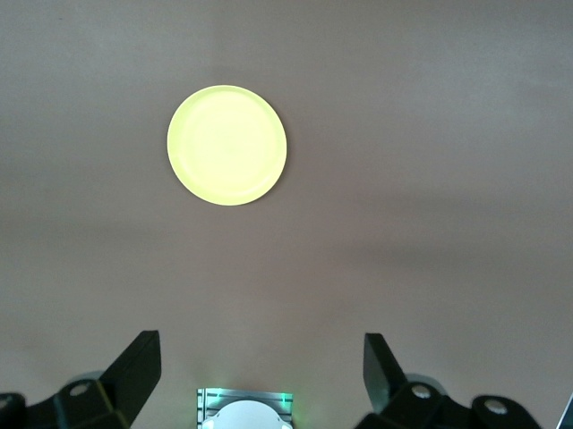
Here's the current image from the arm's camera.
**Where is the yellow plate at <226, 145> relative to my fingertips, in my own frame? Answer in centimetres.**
Left by 8.3 centimeters / up by 12.6 centimeters / forward by 40.1 centimeters

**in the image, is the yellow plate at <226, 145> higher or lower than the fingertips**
Higher

